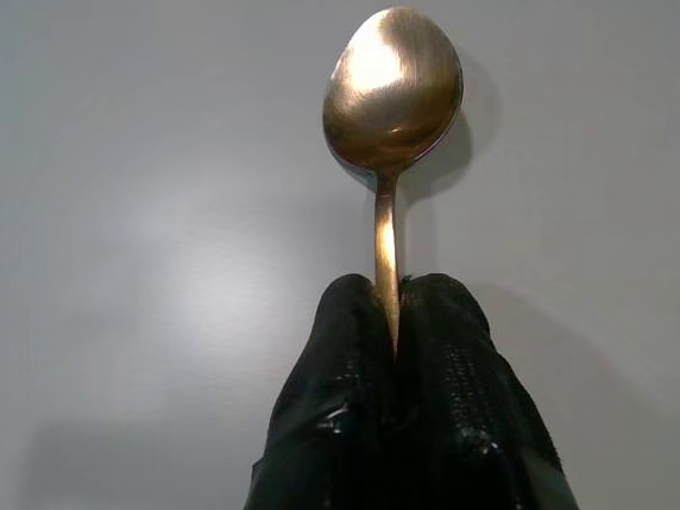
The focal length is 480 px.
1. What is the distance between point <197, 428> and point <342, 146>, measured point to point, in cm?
7.4 centimeters
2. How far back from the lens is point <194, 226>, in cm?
12.3 centimeters
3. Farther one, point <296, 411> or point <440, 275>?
point <440, 275>
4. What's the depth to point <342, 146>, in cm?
11.7 centimeters
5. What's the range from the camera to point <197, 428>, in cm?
10.9 centimeters
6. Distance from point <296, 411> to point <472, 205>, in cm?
7.3 centimeters
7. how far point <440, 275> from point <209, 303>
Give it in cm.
5.7 centimeters
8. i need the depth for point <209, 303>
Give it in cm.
11.7 centimeters
